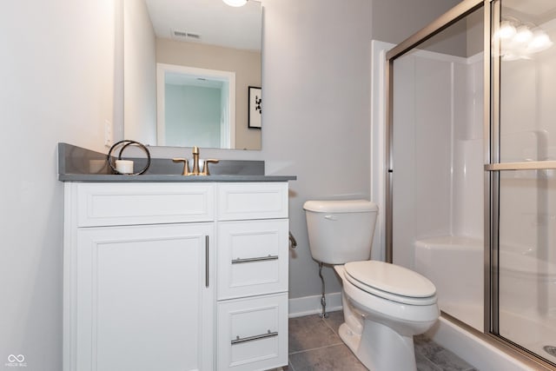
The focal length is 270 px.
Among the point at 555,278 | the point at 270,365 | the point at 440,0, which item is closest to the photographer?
the point at 270,365

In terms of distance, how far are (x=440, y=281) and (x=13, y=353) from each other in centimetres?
209

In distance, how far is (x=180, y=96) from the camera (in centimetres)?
155

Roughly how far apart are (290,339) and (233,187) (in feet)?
3.29

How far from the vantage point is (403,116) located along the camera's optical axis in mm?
2016

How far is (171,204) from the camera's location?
101cm

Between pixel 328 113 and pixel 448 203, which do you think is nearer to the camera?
pixel 328 113

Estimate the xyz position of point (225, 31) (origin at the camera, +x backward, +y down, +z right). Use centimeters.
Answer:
(-163, -94, -32)

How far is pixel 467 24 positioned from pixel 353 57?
1169mm

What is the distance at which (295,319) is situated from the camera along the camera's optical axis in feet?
5.75

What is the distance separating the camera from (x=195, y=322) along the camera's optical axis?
1.03 m

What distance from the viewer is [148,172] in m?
1.49

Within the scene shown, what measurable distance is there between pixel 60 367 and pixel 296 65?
188cm

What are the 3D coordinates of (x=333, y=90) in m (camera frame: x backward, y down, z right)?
(-1.85, -0.66, 0.38)

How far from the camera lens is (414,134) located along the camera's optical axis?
6.73 feet

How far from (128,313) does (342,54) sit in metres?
1.92

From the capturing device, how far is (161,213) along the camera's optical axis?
100cm

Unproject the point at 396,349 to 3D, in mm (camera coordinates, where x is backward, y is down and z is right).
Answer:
(-1193, 732, 529)

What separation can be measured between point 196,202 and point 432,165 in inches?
75.0

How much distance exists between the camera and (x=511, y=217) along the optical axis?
1.50 meters

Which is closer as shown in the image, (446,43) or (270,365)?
(270,365)

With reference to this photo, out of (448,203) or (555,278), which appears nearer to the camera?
(555,278)

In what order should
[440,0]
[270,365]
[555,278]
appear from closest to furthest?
[270,365] → [555,278] → [440,0]
